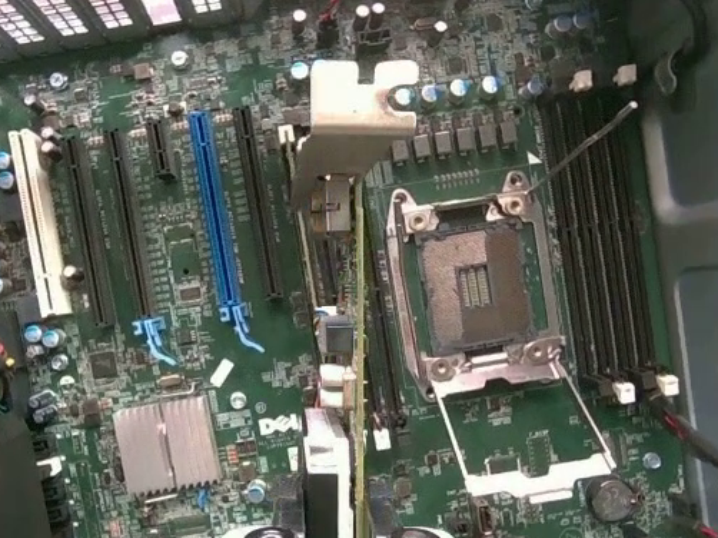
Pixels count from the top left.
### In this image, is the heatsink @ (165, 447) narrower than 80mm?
yes

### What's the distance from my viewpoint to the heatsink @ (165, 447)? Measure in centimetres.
26.6

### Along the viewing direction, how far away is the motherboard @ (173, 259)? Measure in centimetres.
27.1

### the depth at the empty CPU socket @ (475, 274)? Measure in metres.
0.270

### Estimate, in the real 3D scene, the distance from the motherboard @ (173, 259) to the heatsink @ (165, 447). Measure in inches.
3.5

